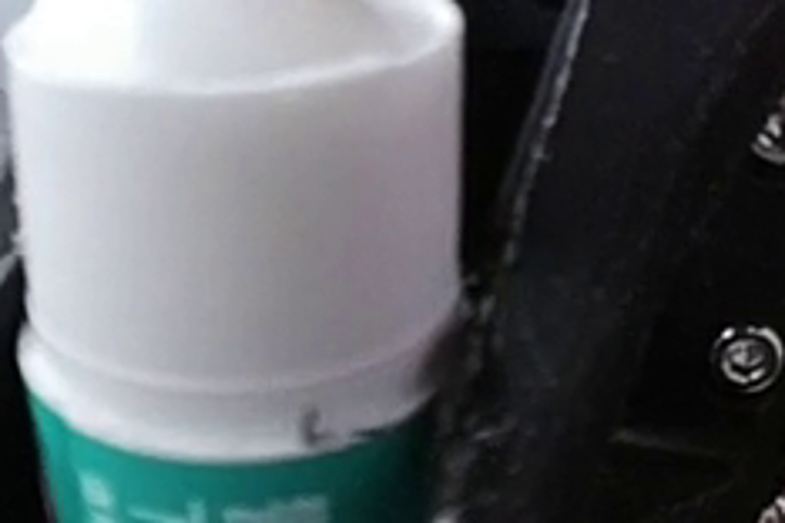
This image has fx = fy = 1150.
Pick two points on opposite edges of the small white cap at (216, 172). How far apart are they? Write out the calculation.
Physical size ≈ 1.9 cm
Opposite edges: (18, 172), (457, 172)
Size in pixels = 457 − 18 = 439 px
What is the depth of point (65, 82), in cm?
4.6
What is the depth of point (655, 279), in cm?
6.1
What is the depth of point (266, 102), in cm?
4.4
